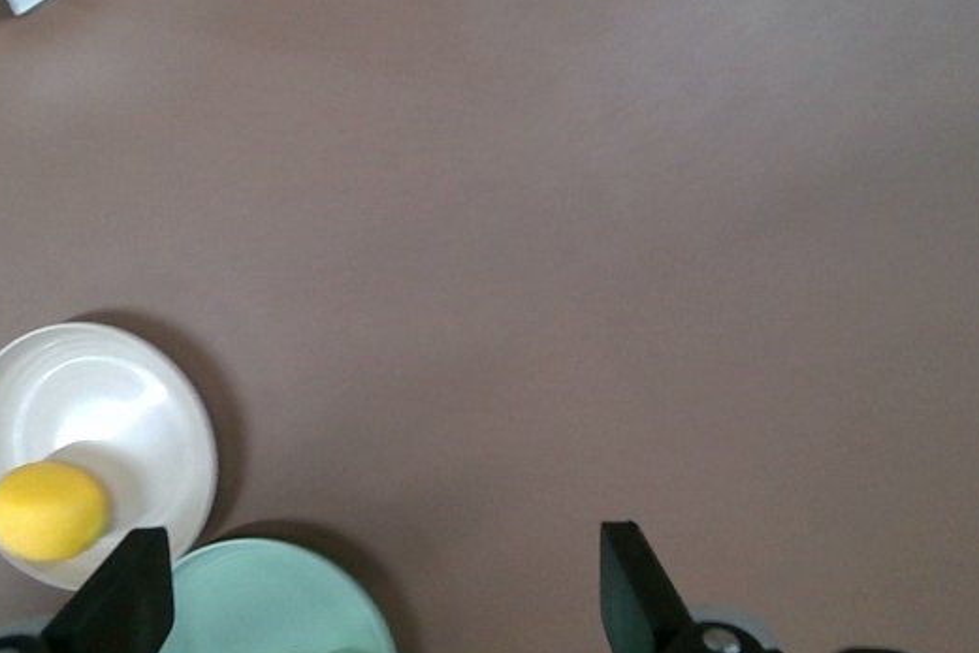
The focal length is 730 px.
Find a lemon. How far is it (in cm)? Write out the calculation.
Location: (48, 509)
Endpoints: (47, 461), (47, 563)
Span in the image = 563 - 461 = 102 px
Physical span ~ 6.6 cm
Depth = focal length * physical span / span in the image = 730 * 6.6 / 102 = 47.2 cm
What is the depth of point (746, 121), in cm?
47.5
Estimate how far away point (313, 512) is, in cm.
52.9
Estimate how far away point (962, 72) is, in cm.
45.7
